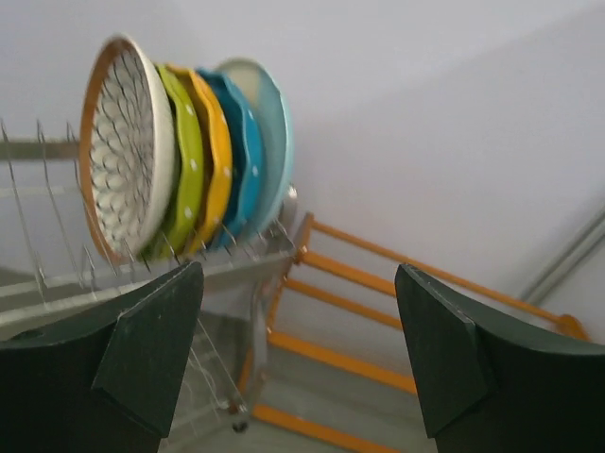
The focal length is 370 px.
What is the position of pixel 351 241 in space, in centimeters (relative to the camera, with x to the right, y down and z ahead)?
(7.6, 2.4, 59.5)

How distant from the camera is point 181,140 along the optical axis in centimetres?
29.6

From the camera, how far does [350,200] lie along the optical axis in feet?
1.94

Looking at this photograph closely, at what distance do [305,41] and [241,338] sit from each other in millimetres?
533

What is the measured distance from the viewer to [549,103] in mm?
515

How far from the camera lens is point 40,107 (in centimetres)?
51.1

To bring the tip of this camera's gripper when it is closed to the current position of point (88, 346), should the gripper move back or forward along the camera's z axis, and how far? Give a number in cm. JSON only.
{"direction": "back", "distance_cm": 7.7}

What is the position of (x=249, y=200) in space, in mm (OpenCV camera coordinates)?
(-52, -24, 350)

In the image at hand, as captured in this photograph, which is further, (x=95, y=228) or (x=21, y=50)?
(x=21, y=50)

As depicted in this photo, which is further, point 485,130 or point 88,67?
point 485,130

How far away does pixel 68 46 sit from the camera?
472 mm

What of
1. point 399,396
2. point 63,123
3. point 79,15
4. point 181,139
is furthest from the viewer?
point 399,396

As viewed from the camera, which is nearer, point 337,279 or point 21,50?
point 21,50

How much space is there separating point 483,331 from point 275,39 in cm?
48.3

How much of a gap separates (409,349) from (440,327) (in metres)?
0.03

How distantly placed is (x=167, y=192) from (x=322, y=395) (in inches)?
20.90

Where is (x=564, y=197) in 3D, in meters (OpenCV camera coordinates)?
(0.424, -0.046, 0.595)

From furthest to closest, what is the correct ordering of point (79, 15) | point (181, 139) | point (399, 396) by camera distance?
point (399, 396), point (79, 15), point (181, 139)

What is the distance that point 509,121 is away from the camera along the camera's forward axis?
0.53 metres

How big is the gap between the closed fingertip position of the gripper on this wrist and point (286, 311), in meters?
0.59

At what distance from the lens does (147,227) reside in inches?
11.57

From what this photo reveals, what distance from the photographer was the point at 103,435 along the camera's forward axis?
0.08m

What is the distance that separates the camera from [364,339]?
771 mm

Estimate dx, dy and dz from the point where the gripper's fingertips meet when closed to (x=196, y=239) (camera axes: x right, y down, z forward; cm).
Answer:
(-9.6, -0.6, 18.9)

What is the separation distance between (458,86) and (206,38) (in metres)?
0.34

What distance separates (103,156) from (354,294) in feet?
1.53

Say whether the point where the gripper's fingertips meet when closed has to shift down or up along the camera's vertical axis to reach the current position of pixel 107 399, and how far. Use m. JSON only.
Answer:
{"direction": "down", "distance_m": 0.020}
